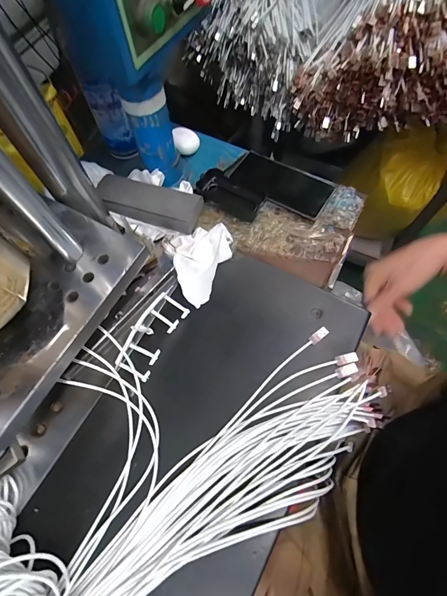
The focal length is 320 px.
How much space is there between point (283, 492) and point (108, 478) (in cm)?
19.9

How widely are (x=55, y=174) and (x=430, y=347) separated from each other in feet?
4.747

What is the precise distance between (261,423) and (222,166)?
1.361ft

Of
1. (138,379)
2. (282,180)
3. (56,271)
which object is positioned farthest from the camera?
(282,180)

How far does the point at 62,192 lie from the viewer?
1.217 ft

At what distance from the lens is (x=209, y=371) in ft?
1.349

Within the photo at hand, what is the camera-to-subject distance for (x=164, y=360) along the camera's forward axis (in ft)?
1.369

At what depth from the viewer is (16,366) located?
0.297 m

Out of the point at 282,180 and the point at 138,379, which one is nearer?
the point at 138,379

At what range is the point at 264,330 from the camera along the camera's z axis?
0.432m

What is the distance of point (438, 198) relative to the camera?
93.7cm

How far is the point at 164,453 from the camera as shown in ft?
1.207

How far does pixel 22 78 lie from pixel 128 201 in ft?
0.629

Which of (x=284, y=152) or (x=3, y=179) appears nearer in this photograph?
(x=3, y=179)

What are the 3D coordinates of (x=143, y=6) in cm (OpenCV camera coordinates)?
(-7.7, -28.0, 30.4)

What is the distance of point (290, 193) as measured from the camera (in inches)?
19.52

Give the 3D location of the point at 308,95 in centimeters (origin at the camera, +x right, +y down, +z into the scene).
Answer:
(17.1, -40.9, 63.9)

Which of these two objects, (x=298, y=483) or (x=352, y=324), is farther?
(x=352, y=324)

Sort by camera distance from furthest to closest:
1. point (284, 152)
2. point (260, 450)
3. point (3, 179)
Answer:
point (284, 152) → point (260, 450) → point (3, 179)

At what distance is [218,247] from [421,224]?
93.7 centimetres

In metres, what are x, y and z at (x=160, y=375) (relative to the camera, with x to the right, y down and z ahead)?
(-0.081, 0.100, 0.409)

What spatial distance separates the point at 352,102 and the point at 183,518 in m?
0.724

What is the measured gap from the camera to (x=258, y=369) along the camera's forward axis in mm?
412
